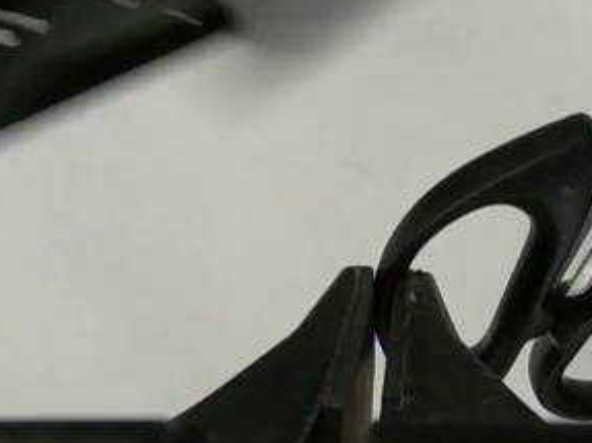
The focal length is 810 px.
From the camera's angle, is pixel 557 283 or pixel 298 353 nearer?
pixel 298 353

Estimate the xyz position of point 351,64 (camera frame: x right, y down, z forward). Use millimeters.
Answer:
(23, -62, 321)

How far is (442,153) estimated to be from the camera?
0.317 m

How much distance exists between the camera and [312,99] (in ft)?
1.111

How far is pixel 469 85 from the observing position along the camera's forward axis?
29.8 centimetres

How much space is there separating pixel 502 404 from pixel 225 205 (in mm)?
314

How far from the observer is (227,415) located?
8.4 centimetres

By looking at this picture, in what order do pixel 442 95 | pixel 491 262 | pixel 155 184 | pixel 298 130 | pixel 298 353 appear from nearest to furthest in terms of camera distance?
pixel 298 353
pixel 442 95
pixel 491 262
pixel 298 130
pixel 155 184

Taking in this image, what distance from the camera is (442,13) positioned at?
0.291 meters

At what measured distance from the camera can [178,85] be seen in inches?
14.69

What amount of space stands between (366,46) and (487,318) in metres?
0.126

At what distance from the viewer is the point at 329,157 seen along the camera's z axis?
0.347m

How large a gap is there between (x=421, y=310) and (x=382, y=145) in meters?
0.218

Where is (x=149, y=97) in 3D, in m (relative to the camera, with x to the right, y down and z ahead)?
(-0.066, -0.057, 0.386)

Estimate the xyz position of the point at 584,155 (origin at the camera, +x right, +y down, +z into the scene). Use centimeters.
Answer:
(4.7, -1.1, 12.6)

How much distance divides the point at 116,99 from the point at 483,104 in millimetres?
183

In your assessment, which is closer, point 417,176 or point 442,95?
point 442,95

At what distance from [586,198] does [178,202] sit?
296 mm

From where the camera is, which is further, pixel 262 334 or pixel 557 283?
pixel 262 334

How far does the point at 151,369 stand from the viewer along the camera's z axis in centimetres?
47.9

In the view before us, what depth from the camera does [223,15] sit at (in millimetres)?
336

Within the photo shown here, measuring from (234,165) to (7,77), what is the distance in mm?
156

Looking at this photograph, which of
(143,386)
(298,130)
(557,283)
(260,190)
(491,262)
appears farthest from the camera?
(143,386)
